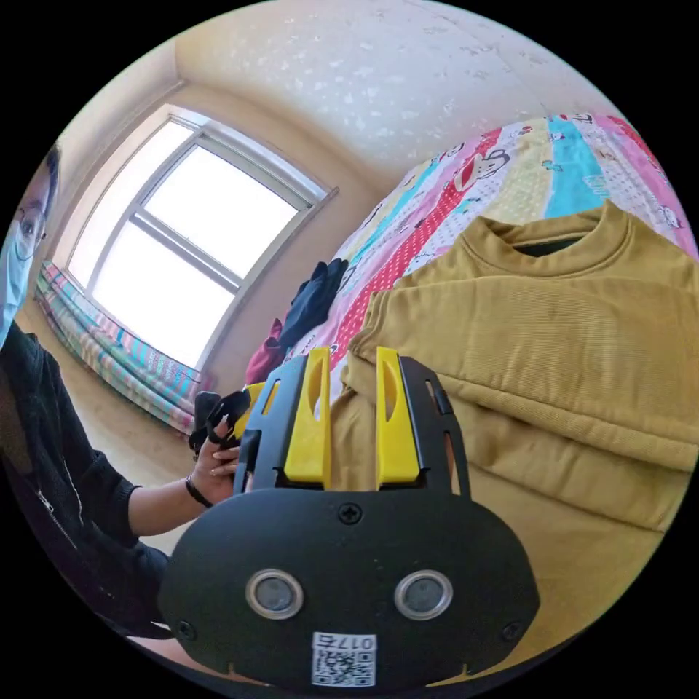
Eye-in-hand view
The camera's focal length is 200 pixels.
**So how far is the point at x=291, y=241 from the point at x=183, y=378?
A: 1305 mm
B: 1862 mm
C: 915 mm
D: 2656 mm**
A

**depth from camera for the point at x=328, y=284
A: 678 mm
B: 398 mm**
A

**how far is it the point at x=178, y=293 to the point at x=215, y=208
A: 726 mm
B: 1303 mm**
A

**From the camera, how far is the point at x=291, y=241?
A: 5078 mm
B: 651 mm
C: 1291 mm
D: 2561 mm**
C

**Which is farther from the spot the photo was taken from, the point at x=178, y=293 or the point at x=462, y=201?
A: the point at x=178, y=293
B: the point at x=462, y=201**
A

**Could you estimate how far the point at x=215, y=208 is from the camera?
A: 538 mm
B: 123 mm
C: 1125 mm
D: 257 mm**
C

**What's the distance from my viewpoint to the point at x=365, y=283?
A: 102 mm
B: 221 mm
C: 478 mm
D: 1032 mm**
C

